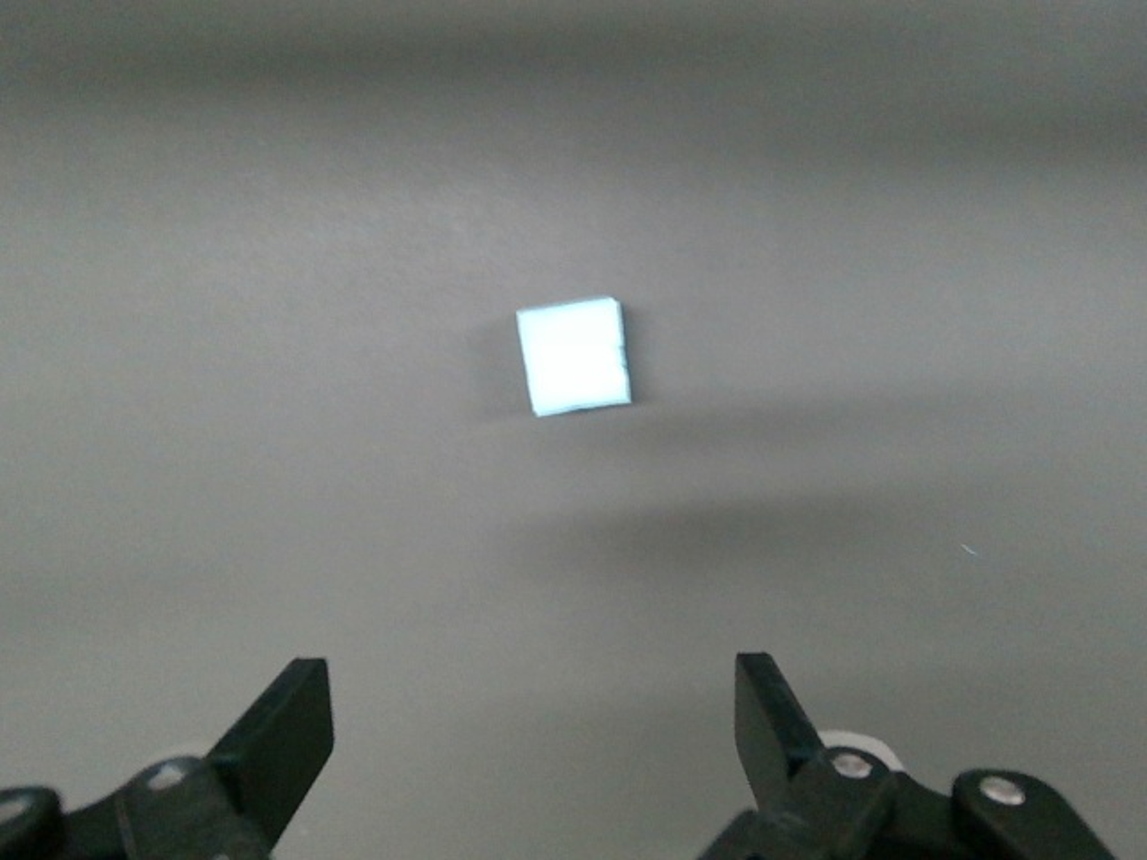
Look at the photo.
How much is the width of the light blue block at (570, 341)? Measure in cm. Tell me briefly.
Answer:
I'd estimate 5.9 cm.
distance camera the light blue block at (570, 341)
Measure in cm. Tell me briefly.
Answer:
About 41.3 cm from the camera.
